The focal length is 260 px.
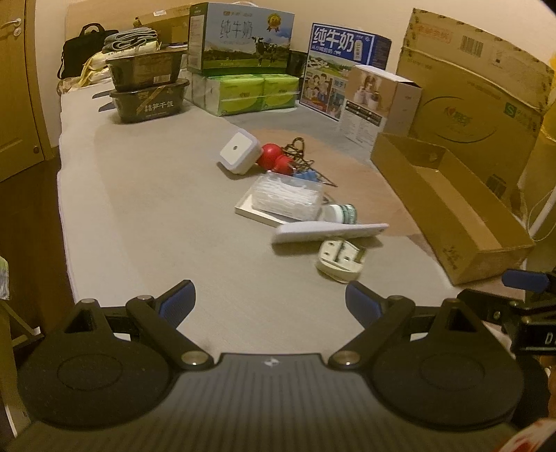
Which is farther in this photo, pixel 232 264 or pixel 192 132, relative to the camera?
pixel 192 132

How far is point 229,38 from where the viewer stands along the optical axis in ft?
1.710

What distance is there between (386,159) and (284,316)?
0.364m

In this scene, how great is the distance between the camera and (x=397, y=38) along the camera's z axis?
2.968 ft

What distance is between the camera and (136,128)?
1.658 feet

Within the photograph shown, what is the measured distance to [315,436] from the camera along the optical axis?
1.41 inches

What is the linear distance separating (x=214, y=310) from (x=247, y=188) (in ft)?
0.655

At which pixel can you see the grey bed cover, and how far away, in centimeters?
(146,195), 33.5 centimeters

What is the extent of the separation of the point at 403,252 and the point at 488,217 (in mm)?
274

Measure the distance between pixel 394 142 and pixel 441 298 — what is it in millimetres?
350

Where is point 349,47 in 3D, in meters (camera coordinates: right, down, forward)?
(0.205, -0.453, 0.546)

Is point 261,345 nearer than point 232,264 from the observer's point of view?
Yes

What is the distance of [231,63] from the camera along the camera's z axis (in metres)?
0.572

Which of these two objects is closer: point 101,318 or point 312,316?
point 101,318

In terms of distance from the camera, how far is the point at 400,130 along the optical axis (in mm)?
537

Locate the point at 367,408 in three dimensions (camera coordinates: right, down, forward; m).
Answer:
(0.020, 0.040, 0.042)

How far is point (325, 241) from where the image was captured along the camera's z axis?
0.928ft

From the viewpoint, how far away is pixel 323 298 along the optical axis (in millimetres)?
250
